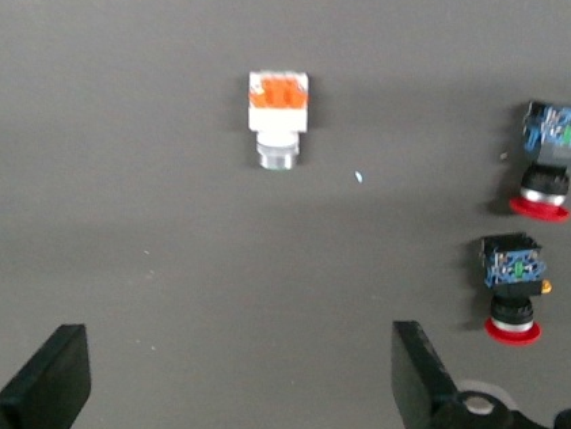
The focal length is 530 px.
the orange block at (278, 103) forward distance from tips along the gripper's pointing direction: 17.9 centimetres
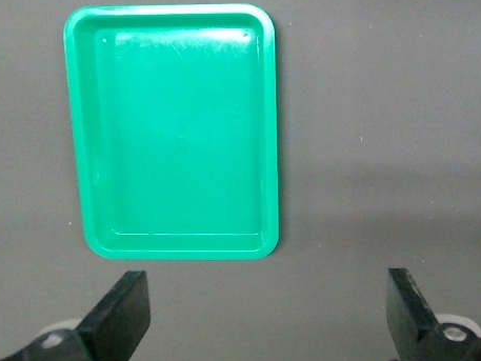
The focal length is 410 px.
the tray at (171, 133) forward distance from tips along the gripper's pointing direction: 39.0 centimetres
